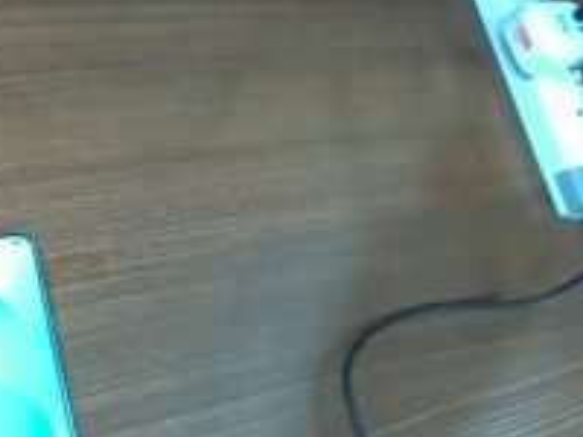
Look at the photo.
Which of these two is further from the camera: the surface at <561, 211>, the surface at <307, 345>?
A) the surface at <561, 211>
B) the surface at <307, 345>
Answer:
A)
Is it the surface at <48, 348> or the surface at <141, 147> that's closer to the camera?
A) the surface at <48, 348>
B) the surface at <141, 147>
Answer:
A)
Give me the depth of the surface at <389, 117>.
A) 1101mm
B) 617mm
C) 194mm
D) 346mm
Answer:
B)
